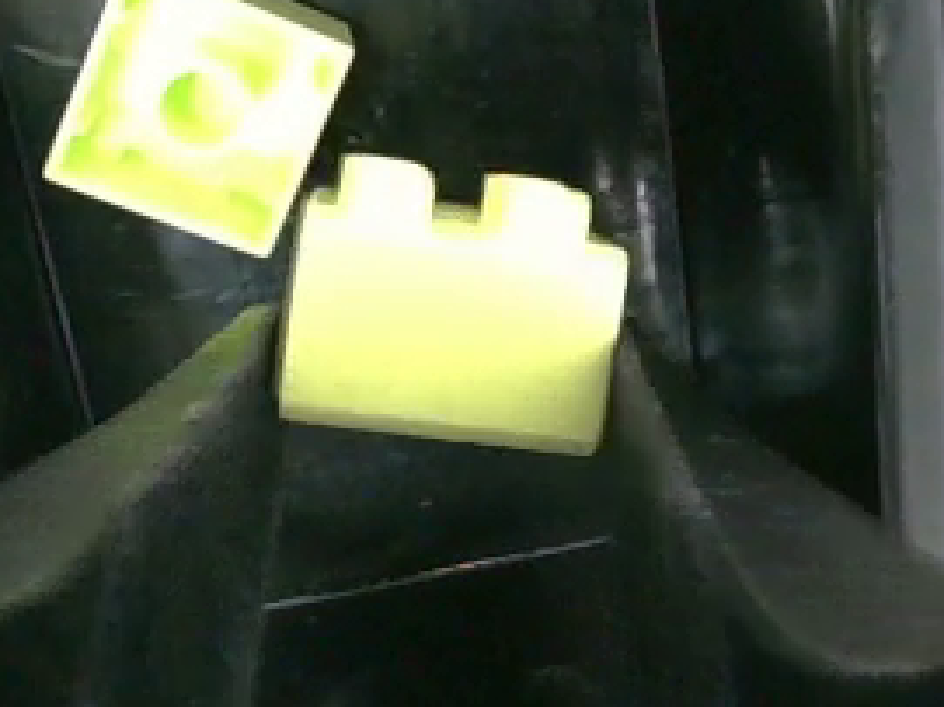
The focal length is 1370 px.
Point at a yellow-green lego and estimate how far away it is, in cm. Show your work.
Location: (210, 78)
Edges: (84, 56), (316, 143)
Span in pixels = √((316 − 84)² + (143 − 56)²) = 248 px
True span ≈ 3.2 cm
Distance = focal length × true span ÷ span in pixels = 1370 × 3.2 ÷ 248 = 17.7 cm
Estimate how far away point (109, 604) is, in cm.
8.1
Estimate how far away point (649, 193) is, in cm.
22.0
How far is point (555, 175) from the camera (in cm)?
21.6
